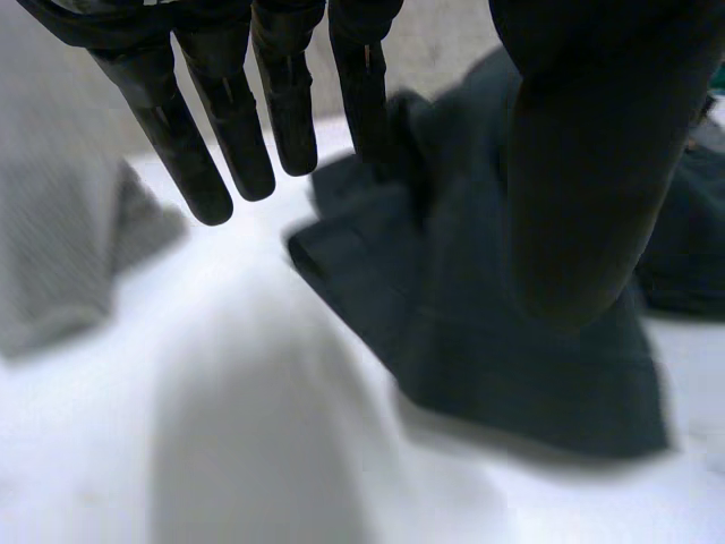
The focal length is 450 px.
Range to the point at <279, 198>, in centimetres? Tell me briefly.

Somewhere near 39.7 cm.

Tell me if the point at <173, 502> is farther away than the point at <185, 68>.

no

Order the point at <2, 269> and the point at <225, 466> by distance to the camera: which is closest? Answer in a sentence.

The point at <225, 466> sits closer.

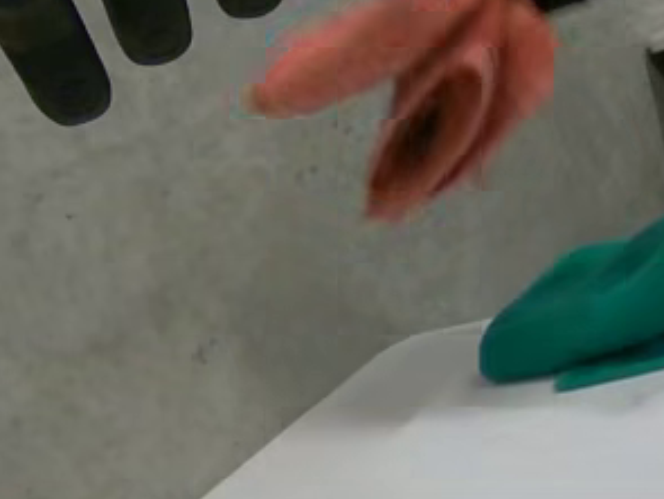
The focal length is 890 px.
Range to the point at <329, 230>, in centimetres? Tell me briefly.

Somewhere near 95.2 cm.

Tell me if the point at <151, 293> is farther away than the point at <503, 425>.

yes

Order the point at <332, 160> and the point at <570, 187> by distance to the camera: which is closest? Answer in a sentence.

The point at <332, 160> sits closer.

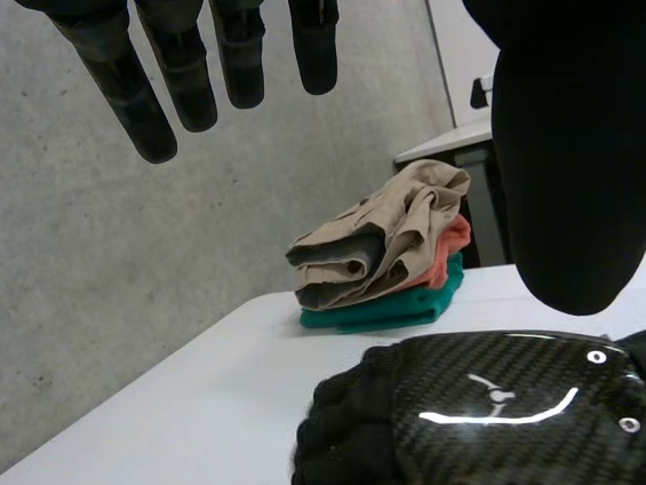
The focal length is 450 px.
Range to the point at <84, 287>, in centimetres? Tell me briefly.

Somewhere near 65.4 cm.

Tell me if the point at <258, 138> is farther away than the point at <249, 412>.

yes

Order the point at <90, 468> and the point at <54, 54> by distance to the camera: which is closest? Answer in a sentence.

The point at <90, 468> sits closer.

